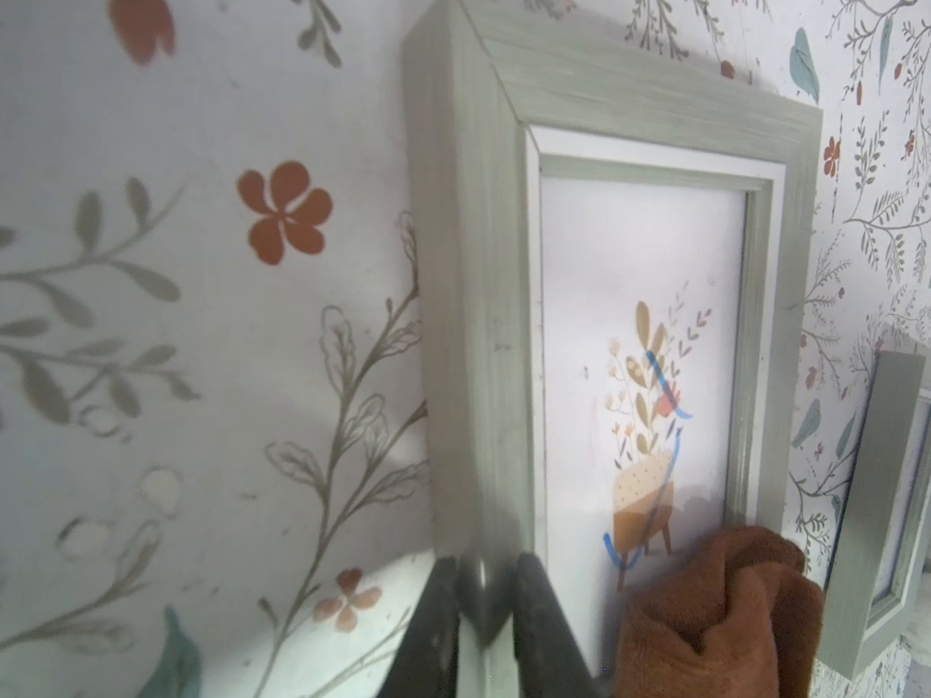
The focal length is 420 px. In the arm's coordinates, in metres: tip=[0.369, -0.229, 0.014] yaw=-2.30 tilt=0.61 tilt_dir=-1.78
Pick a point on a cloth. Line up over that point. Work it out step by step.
Cloth: at (717, 638)
Spot straight below the gripper: (469, 543)
Gap right in the image ≈ 0.070 m
Gap up in the image ≈ -0.039 m
Image right, in the arm's axes = (cos(yaw), sin(yaw)) = (cos(-2.30), sin(-2.30)) = (-0.666, -0.746)
Image up, in the arm's axes = (-sin(yaw), cos(yaw)) = (0.746, -0.666)
Move = gap right · image right + gap up · image up = 0.070 · (-0.666, -0.746) + (-0.039) · (0.746, -0.666) = (-0.076, -0.026) m
New position = tip + move = (0.369, -0.229) + (-0.076, -0.026) = (0.293, -0.255) m
Distance to move = √((-0.076)² + (-0.026)²) = 0.080 m
Lined up before the move (within 0.02 m)? 0.080 ≥ 0.02, so no
